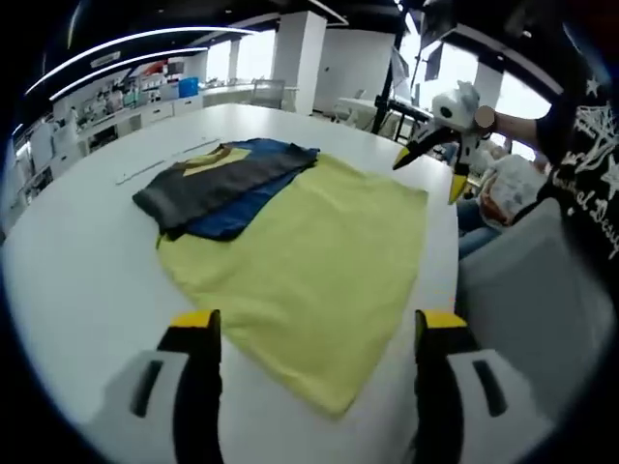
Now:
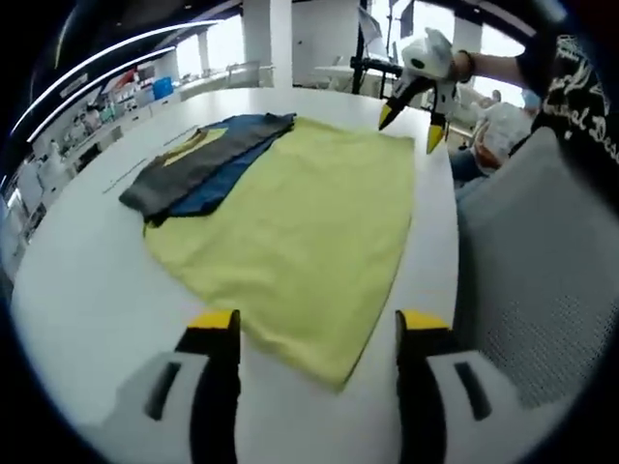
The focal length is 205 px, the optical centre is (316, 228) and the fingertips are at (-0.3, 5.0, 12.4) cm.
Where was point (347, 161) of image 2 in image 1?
[365, 207]
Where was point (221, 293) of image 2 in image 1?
[236, 324]
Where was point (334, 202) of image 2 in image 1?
[349, 250]
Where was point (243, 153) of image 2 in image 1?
[265, 182]
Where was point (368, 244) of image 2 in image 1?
[375, 295]
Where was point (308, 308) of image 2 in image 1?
[318, 348]
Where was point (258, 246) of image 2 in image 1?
[275, 284]
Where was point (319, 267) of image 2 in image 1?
[330, 312]
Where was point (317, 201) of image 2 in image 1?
[334, 247]
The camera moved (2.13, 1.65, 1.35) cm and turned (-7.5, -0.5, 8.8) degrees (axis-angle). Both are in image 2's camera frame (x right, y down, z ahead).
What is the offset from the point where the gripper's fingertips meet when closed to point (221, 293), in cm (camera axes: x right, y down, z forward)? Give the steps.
Match in image 1: (236, 324)
Lens distortion: noticeable, but triangulation still works here
With the camera's turn undone = (236, 324) rotated by (7.5, 0.5, -8.8) degrees = (255, 303)
Shift in x = 255 − 221 = 34 px
Pixels from centre = 255 − 316 = -61 px
Depth = (focal length × move right − pixels from centre × move ahead) / shift = (205 × 2.13 − (-61) × 1.35) / 34 = (436.65 − (-82.35)) / 34 = 519 / 34 = 15.3 cm
Right of the camera ≈ -7.9 cm
Down from the camera ≈ 5.4 cm
Offset = (right, down, depth) − fingertips = (-7.9, 5.4, 15.3) − (-0.3, 5.0, 12.4) = (-7.6, 0.4, 2.9) cm
Between the fingers? no
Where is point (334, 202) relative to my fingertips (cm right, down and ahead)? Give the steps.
Match in image 1: (349, 250)
Lens distortion: small
With the camera's turn undone = (349, 250) rotated by (7.5, 0.5, -8.8) degrees = (352, 218)
Shift in x = 352 − 334 = 18 px
Pixels from centre = 352 − 316 = 36 px
Depth = (focal length × move right − pixels from centre × move ahead) / shift = (205 × 2.13 − 36 × 1.35) / 18 = (436.65 − 48.6) / 18 = 388.05 / 18 = 21.6 cm
Right of the camera = (x − centre x) × depth / focal length = (334 − 316) × 21.6 / 205 = 1.9 cm
Down from the camera = (y − centre y) × depth / focal length = (202 − 228) × 21.6 / 205 = -2.7 cm
Offset = (right, down, depth) − fingertips = (1.9, -2.7, 21.6) − (-0.3, 5.0, 12.4) = (2.2, -7.7, 9.2) cm
Between the fingers? no
